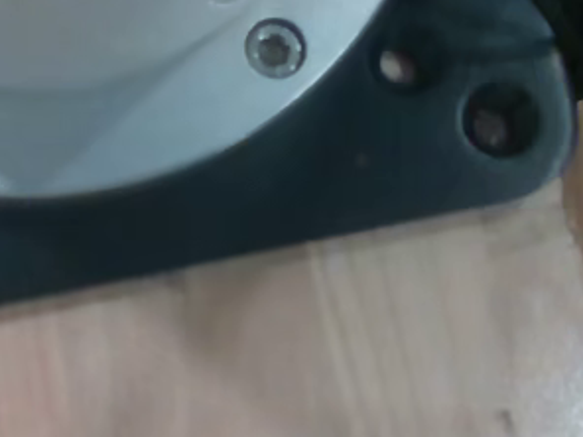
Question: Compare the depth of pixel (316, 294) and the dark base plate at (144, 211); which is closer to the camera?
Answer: dark base plate at (144, 211)

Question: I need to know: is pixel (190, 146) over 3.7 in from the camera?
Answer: yes

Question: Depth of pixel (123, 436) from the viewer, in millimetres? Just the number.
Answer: 178

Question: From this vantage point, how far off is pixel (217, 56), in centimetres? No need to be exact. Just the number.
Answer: 13

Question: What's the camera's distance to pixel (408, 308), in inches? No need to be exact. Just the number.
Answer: 7

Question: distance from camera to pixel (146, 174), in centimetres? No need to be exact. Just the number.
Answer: 16

